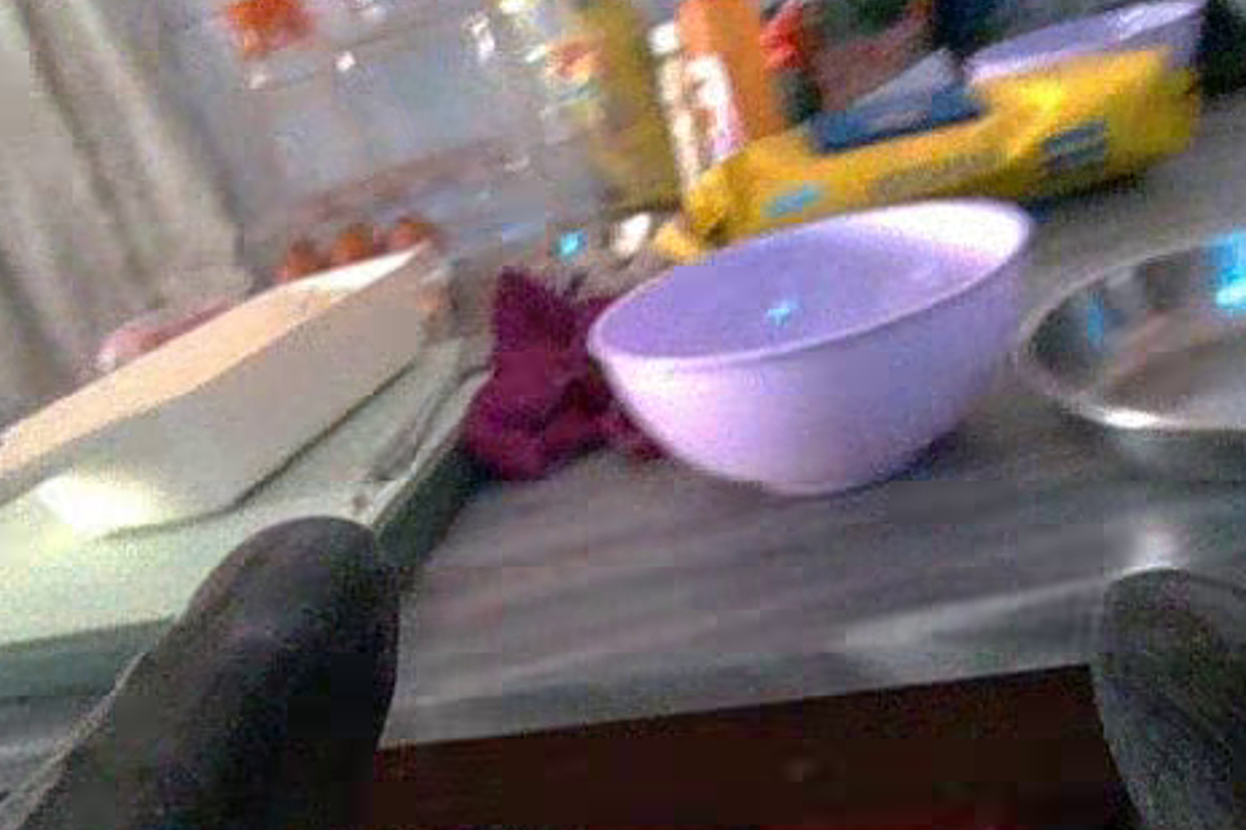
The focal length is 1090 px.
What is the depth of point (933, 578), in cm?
27.7
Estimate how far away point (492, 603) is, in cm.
33.8
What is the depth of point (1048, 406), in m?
0.33
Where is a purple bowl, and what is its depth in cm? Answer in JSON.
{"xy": [801, 361], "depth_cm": 28.1}
